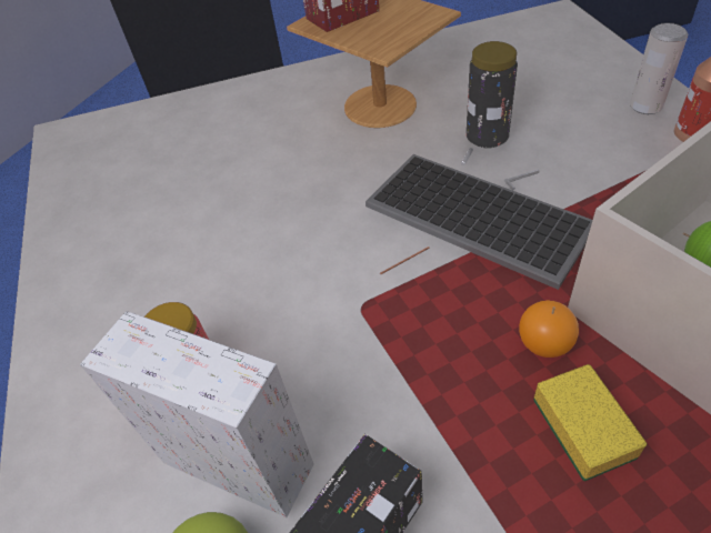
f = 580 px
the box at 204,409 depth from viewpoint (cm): 44
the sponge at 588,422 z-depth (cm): 57
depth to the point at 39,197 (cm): 95
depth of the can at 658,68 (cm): 88
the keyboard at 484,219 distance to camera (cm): 80
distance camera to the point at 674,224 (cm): 77
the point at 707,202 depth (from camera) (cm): 80
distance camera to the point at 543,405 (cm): 60
